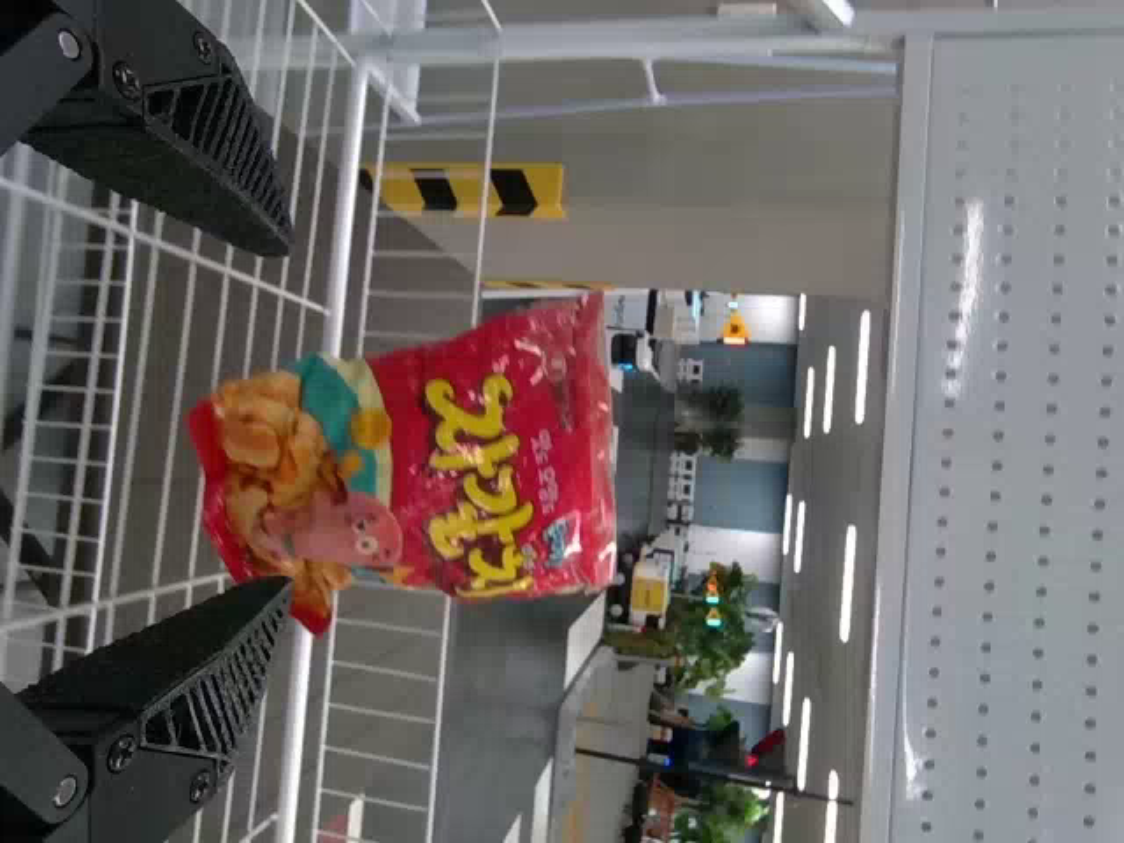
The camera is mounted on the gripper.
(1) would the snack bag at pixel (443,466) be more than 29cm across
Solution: no
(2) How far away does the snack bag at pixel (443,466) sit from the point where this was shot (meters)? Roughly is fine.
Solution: Depth: 0.34m.
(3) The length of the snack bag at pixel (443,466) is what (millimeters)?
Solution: 217mm or so.
